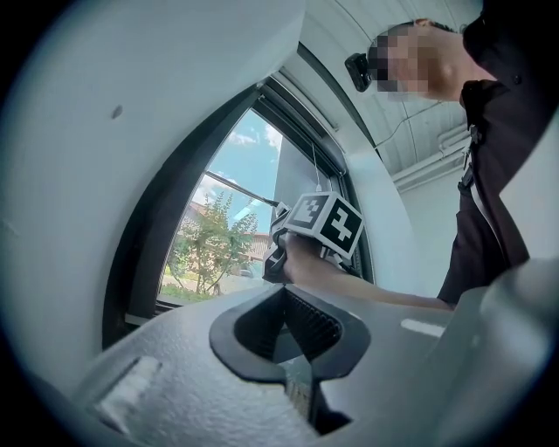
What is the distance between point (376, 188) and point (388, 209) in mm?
160

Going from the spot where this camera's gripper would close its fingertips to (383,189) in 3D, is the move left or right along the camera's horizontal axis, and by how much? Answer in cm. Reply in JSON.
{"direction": "right", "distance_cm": 56.0}

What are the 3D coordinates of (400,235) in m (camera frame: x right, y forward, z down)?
(0.552, 0.490, 0.066)

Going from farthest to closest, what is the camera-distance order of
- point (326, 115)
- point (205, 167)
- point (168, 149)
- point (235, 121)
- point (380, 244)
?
point (326, 115) → point (380, 244) → point (235, 121) → point (205, 167) → point (168, 149)

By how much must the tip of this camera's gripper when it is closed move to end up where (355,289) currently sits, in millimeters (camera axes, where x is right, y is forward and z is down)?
(80, 25, 28)

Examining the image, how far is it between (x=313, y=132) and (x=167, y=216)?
2.363ft

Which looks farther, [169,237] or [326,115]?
[326,115]

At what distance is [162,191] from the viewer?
13.5 centimetres

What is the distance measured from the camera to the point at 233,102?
27.3 centimetres

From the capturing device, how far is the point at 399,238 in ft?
1.60

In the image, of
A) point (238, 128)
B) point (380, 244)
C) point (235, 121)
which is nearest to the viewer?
point (235, 121)

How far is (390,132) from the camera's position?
4.102ft

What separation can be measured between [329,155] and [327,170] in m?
0.12

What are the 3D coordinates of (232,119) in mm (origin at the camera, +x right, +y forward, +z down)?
(-123, 270, -256)

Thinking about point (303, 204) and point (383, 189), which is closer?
point (303, 204)

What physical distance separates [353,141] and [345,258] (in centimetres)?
113.5

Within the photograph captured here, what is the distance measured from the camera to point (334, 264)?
180 millimetres

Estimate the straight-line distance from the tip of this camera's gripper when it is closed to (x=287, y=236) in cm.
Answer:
9.9

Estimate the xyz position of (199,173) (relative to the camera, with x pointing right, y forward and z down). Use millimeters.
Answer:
(-135, 189, -79)

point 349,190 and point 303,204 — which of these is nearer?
point 303,204

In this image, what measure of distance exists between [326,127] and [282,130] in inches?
14.67

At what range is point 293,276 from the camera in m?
0.18

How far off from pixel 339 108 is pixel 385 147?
2.884 feet

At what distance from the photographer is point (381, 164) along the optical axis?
66.6cm

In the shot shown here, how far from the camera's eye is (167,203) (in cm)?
14.0

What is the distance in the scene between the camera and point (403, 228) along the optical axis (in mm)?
489

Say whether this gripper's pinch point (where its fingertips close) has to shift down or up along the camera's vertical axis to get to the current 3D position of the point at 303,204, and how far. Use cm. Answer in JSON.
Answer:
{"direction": "up", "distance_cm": 7.7}
